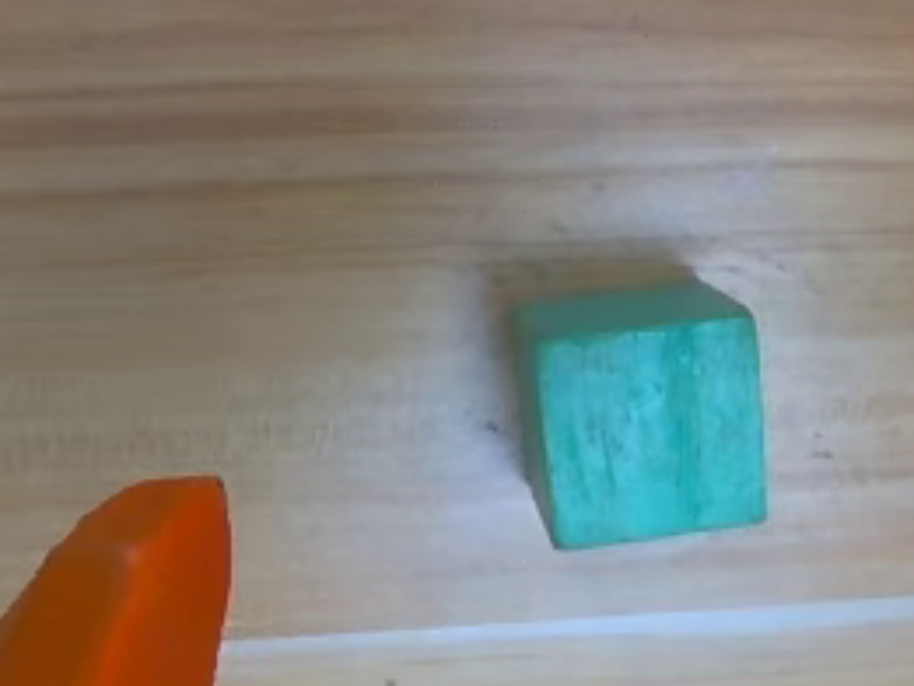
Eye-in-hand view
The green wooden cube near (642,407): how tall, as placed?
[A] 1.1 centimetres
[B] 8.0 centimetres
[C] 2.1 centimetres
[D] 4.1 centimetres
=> D
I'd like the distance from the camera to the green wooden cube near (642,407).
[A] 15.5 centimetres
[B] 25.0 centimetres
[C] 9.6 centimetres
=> B
